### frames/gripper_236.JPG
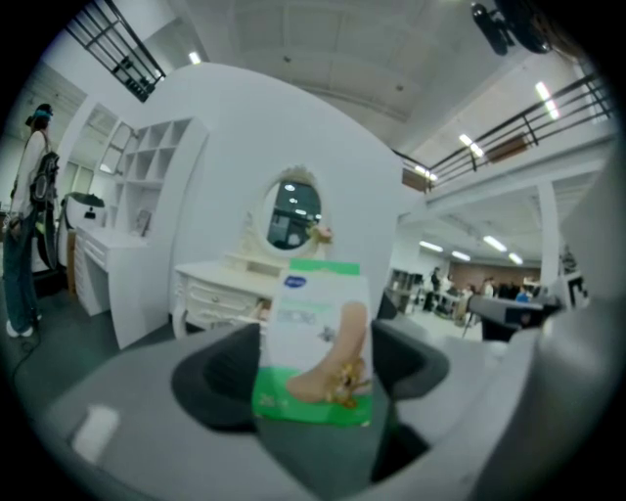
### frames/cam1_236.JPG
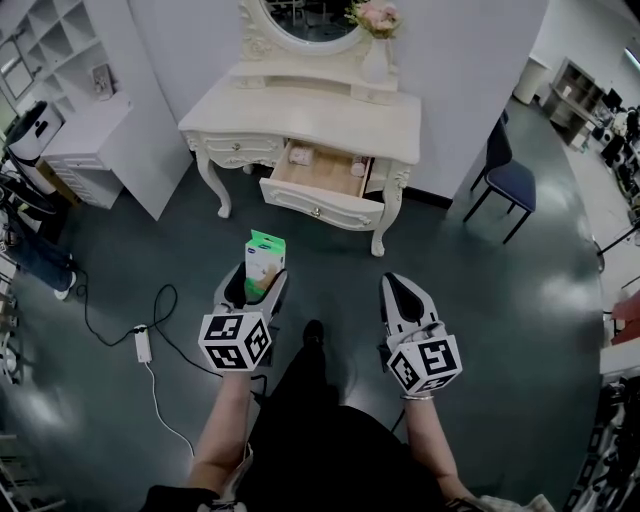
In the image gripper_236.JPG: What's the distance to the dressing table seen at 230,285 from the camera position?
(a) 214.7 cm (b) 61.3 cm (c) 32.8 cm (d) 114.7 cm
(b) 61.3 cm
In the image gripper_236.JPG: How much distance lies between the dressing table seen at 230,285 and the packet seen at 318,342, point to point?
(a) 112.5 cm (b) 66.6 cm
(b) 66.6 cm
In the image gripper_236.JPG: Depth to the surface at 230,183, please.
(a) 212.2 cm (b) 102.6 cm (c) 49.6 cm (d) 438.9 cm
(b) 102.6 cm
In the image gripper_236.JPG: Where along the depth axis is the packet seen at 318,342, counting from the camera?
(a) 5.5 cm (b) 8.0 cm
(b) 8.0 cm
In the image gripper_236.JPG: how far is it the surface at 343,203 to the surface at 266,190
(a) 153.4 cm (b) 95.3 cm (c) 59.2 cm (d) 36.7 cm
(c) 59.2 cm
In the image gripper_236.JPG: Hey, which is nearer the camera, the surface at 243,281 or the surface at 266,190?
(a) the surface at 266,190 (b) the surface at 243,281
(b) the surface at 243,281
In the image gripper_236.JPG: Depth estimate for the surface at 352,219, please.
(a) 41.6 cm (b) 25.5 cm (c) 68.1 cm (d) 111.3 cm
(d) 111.3 cm
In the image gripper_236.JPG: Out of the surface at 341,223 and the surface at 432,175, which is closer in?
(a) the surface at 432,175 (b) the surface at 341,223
(b) the surface at 341,223
